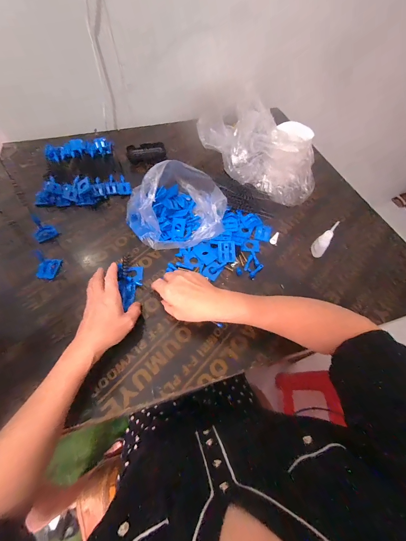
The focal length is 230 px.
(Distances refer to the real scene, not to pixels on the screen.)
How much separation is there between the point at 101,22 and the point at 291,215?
69.2 cm

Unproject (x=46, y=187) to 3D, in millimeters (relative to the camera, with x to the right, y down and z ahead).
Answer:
(-380, -202, 558)

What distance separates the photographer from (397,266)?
0.496 meters

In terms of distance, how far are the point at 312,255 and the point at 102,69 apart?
772 millimetres

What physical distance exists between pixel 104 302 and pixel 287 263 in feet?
1.209

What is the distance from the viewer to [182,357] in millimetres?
389

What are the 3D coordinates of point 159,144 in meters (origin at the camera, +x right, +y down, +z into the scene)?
(-0.131, -0.376, 0.685)

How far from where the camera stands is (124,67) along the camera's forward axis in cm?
66.9

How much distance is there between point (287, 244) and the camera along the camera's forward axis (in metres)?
0.524

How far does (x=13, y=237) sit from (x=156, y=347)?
17.44 inches

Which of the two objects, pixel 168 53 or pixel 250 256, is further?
pixel 168 53

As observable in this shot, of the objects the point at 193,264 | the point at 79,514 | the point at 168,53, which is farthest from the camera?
the point at 168,53

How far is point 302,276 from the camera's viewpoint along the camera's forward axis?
1.564 ft

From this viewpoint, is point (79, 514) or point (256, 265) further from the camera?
point (79, 514)

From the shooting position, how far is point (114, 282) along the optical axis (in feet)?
1.303

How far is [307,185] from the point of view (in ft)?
1.780

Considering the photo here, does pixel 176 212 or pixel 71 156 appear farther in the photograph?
pixel 71 156

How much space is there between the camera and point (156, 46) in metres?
0.641

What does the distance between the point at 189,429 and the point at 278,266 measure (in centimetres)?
41.6

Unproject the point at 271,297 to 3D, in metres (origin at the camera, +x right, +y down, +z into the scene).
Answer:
(0.111, 0.044, 0.371)

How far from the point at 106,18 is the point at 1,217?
56.7 cm

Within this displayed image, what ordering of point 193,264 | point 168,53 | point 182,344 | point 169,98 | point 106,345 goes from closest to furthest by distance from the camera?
point 106,345, point 182,344, point 193,264, point 168,53, point 169,98

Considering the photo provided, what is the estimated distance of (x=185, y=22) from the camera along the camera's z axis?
59.6cm
